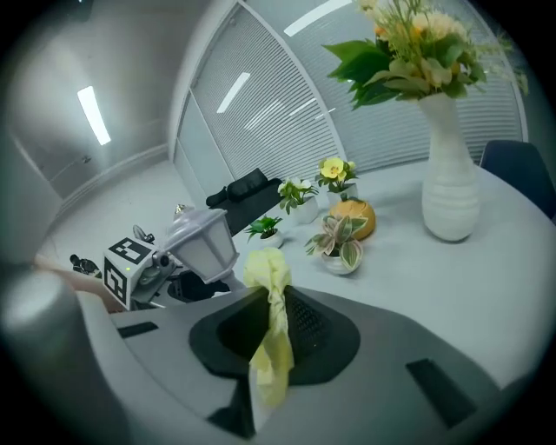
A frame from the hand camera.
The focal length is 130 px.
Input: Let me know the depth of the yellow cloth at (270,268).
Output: ~4.1 inches.
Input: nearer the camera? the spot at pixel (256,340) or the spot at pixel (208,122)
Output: The spot at pixel (256,340).
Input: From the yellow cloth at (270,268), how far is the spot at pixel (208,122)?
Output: ~67.2 inches.
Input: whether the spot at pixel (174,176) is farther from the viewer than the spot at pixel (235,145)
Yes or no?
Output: Yes.
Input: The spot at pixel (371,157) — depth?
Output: ~22.3 inches.
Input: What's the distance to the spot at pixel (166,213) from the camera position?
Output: ~99.1 inches.
